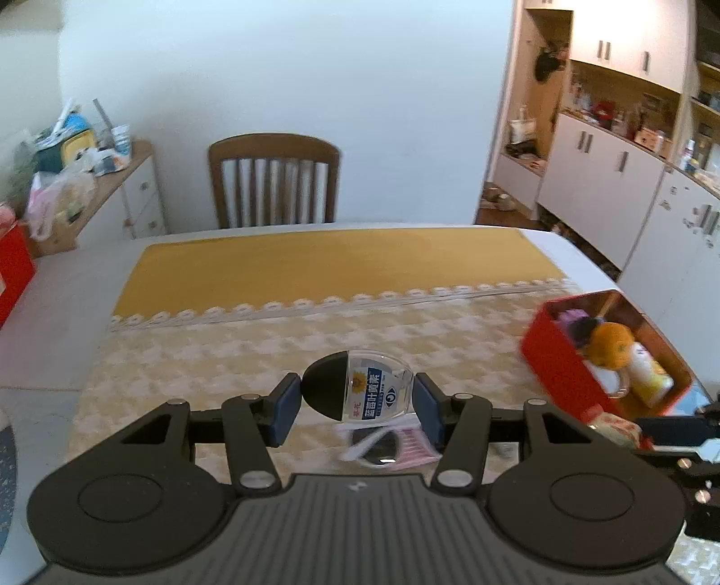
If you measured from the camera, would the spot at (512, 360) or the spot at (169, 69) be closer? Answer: The spot at (512, 360).
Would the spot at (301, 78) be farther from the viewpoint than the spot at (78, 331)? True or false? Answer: True.
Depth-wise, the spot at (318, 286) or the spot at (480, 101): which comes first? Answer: The spot at (318, 286).
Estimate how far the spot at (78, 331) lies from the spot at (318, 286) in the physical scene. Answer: 32.5cm.
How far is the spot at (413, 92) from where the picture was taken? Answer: 101.1cm.
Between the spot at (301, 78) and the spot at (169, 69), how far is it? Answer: 43.6cm.
